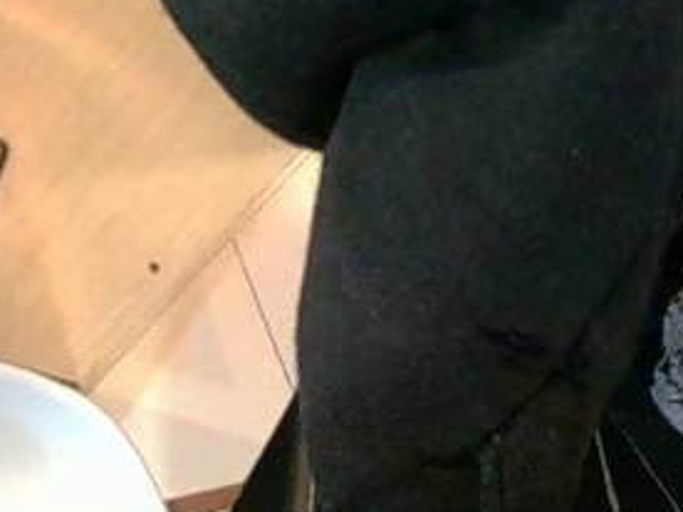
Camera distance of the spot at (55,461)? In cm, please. 91.5
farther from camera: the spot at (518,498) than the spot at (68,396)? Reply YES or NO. NO.
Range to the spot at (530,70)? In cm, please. 6.1
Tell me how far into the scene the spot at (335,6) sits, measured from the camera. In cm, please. 6.7
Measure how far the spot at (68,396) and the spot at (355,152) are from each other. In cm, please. 87.6
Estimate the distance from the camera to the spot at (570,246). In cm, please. 6.1
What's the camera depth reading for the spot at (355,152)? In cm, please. 6.7
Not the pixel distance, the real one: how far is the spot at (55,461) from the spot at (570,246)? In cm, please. 91.6
